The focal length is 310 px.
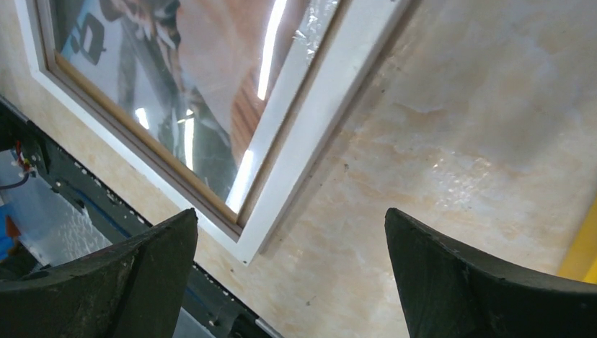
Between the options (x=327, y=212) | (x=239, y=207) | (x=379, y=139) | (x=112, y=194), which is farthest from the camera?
(x=112, y=194)

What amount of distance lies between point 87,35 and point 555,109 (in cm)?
38.2

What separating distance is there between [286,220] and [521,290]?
0.221 m

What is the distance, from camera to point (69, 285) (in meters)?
0.065

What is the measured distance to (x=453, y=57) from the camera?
0.157 metres

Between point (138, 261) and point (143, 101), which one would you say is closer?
point (138, 261)

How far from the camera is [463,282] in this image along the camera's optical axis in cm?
8.0

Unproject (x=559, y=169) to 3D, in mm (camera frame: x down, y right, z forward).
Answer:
(0, 130, 152)

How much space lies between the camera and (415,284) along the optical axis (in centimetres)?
11.1

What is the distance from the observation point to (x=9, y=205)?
78.9 cm

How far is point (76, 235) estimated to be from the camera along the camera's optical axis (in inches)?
23.41

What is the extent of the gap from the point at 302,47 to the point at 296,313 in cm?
26.2

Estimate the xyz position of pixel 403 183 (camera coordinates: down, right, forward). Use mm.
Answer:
(9, 68, 200)

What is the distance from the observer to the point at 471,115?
0.536ft

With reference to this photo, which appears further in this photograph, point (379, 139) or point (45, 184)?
point (45, 184)

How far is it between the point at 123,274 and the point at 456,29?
0.563 ft

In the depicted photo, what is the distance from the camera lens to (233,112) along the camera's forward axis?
0.248 metres

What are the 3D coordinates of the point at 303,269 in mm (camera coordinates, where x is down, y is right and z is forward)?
(94, 5, 289)

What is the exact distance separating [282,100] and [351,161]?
0.211ft

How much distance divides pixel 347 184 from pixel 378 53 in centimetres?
9.1

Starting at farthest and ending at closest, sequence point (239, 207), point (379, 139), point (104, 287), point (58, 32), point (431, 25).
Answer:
1. point (58, 32)
2. point (239, 207)
3. point (379, 139)
4. point (431, 25)
5. point (104, 287)

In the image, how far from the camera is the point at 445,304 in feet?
0.293

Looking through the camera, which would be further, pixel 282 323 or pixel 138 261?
pixel 282 323
